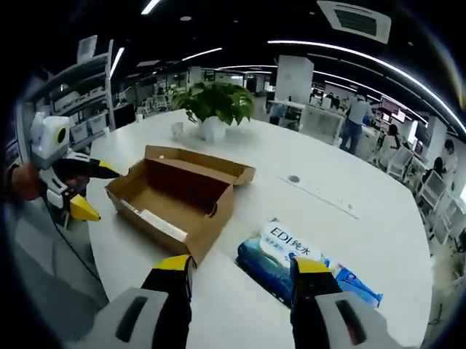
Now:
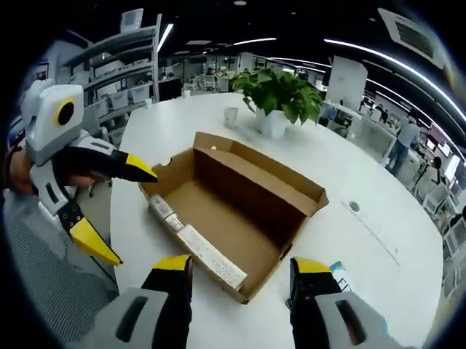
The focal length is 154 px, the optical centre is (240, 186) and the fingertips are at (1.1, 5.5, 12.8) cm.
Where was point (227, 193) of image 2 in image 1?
[175, 188]
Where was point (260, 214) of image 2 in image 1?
[200, 196]
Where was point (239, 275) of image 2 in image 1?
[181, 235]
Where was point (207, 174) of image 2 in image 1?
[158, 177]
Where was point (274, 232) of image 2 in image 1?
[211, 205]
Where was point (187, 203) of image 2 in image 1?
[147, 205]
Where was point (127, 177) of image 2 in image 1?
[100, 175]
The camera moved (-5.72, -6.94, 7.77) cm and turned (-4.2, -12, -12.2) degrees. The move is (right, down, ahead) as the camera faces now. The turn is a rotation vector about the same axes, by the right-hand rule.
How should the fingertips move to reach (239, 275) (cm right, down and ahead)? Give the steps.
In image 1: (181, 235)
Lens distortion: too large to triangulate
Depth by eye ≈ 17.3 cm
Right of the camera ≈ -0.2 cm
Down from the camera ≈ 11.3 cm
Offset = (right, down, depth) − fingertips = (-0.2, 11.3, 17.3) − (1.1, 5.5, 12.8) = (-1.3, 5.8, 4.5) cm
Between the fingers? no
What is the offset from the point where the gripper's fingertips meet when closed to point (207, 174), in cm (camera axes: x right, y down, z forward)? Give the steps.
In image 1: (158, 177)
Lens distortion: too large to triangulate
Depth by eye ≈ 34.9 cm
Right of the camera = (x − centre x) × depth ÷ focal length = (207 − 240) × 34.9 ÷ 154 = -7.5 cm
Down from the camera = (y − centre y) × depth ÷ focal length = (174 − 186) × 34.9 ÷ 154 = -2.7 cm
Offset = (right, down, depth) − fingertips = (-7.5, -2.7, 34.9) − (1.1, 5.5, 12.8) = (-8.6, -8.2, 22.1) cm
Between the fingers? no
